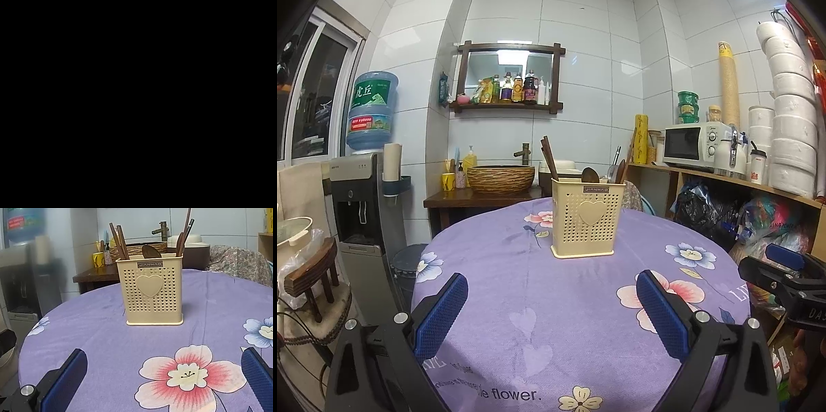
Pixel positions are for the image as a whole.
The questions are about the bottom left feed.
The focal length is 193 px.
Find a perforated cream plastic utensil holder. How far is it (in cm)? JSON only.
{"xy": [153, 292], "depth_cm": 41.4}
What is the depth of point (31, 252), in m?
0.880
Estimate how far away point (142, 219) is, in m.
1.399
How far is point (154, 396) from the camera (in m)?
0.240
